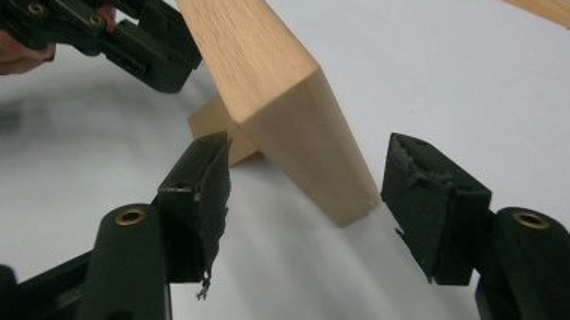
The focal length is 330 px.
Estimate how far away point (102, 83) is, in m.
0.278
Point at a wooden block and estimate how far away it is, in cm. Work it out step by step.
Position in the image: (278, 98)
Opposite edges: (226, 107), (317, 62)
Span in the image = √((317 - 226)² + (107 - 62)²) = 102 px
Physical span ≈ 2.9 cm
Depth = focal length × physical span / span in the image = 330 × 2.9 / 102 = 9.4 cm
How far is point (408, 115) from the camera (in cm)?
23.7
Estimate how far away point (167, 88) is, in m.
0.170
